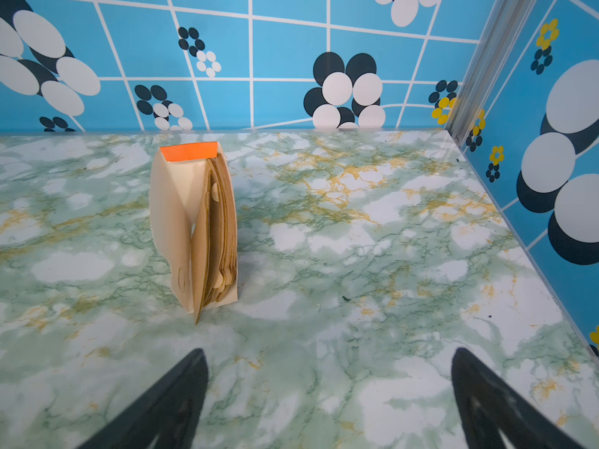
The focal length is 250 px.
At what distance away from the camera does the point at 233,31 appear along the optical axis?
0.395 m

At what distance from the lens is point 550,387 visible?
21.0 cm

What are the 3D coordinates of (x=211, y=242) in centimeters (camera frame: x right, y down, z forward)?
(-8.5, 1.7, 26.2)

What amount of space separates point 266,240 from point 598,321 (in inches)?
15.96

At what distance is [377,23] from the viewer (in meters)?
0.374

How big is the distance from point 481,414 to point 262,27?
0.478 m

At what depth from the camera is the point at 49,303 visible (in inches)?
11.68

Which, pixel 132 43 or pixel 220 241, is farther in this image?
pixel 132 43

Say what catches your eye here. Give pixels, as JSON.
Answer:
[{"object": "filter packet", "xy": [192, 225]}]

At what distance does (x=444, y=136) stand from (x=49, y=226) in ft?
2.006

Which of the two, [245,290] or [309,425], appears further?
[245,290]

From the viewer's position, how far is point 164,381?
76 millimetres

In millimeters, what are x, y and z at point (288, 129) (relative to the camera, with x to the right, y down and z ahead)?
(-19, -181, 507)

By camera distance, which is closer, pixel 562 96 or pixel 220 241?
pixel 220 241

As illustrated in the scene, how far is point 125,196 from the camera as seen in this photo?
38.4 centimetres

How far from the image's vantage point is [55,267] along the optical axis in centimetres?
32.1

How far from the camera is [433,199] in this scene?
1.154 feet

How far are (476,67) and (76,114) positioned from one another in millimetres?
714
